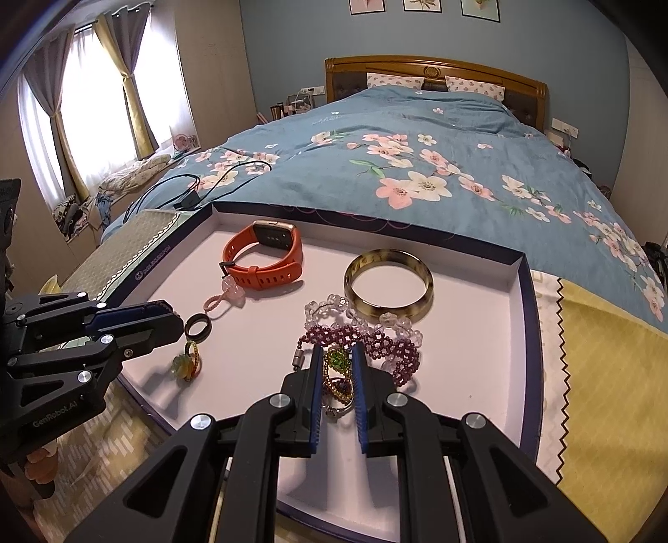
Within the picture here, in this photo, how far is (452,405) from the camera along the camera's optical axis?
0.117 metres

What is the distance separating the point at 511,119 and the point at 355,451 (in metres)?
1.815

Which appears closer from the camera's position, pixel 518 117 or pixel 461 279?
pixel 461 279

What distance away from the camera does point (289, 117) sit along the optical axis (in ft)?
3.874

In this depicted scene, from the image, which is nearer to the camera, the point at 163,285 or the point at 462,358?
the point at 462,358

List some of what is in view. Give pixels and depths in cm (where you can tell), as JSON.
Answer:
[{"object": "tortoiseshell bangle", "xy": [388, 284]}, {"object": "orange smartwatch", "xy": [263, 256], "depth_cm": 21.2}, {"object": "clear bead bracelet", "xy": [329, 306]}, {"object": "black ring", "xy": [197, 328]}, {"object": "purple bead bracelet", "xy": [375, 345]}, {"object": "green bead ring", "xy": [187, 364]}]

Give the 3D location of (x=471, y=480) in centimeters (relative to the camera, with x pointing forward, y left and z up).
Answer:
(4.7, -3.7, -5.2)

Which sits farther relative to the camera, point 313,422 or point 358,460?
point 358,460

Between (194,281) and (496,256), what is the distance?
0.245 metres

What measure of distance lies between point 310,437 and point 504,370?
123 millimetres

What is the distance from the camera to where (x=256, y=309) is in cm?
17.3

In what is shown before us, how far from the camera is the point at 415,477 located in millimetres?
47

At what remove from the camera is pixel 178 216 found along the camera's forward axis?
0.292 m

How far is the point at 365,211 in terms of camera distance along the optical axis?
37.4cm

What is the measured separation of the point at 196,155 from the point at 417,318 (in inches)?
44.18

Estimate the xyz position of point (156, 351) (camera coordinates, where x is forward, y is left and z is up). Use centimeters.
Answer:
(15.4, 13.4, -4.6)

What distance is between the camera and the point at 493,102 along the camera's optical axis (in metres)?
1.075

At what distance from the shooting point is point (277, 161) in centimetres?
72.6
